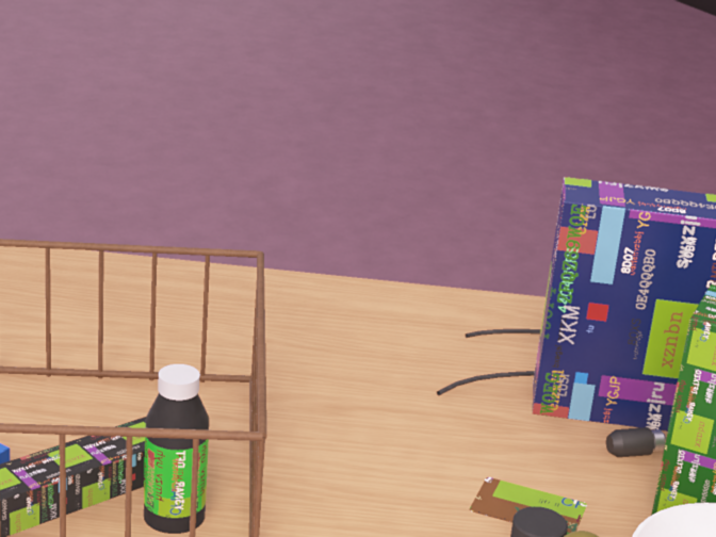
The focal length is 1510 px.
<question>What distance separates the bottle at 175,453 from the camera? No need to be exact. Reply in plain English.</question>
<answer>Along the camera's viewing axis, the bottle at 175,453 is 4 ft out.</answer>
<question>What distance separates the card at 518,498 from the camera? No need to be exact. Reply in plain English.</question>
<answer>Along the camera's viewing axis, the card at 518,498 is 4 ft out.</answer>
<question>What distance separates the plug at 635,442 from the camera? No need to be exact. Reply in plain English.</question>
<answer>Along the camera's viewing axis, the plug at 635,442 is 4 ft out.</answer>
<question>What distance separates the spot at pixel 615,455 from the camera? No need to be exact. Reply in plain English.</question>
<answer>Along the camera's viewing axis, the spot at pixel 615,455 is 4 ft out.</answer>
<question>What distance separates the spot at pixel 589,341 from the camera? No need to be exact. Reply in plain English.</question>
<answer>Along the camera's viewing axis, the spot at pixel 589,341 is 4 ft out.</answer>
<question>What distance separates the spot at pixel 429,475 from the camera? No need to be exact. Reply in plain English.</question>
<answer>Along the camera's viewing axis, the spot at pixel 429,475 is 4 ft out.</answer>
